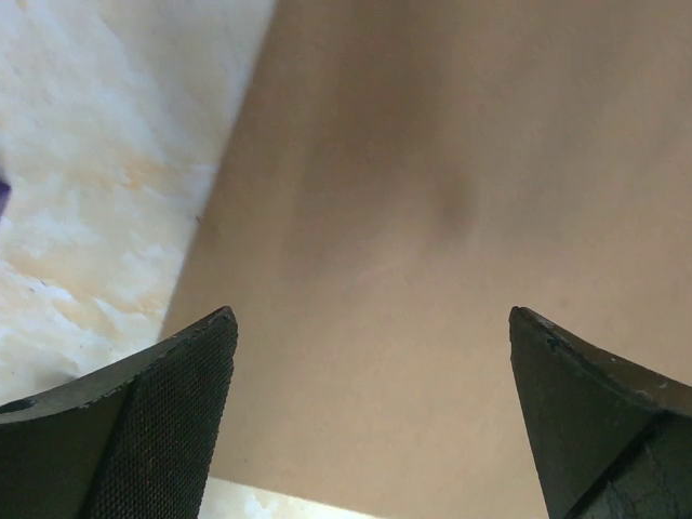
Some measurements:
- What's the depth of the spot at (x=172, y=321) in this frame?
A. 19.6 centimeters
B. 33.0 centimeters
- A
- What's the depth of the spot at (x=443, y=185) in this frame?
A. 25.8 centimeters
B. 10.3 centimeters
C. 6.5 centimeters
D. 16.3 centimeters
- D
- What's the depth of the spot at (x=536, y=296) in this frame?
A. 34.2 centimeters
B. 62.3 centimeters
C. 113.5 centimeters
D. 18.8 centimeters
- D
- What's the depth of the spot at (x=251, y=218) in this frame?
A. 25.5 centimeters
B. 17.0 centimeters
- B
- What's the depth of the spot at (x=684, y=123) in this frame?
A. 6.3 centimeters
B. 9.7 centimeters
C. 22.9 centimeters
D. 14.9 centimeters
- D
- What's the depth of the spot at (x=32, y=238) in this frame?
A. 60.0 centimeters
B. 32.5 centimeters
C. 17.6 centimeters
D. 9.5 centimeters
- C
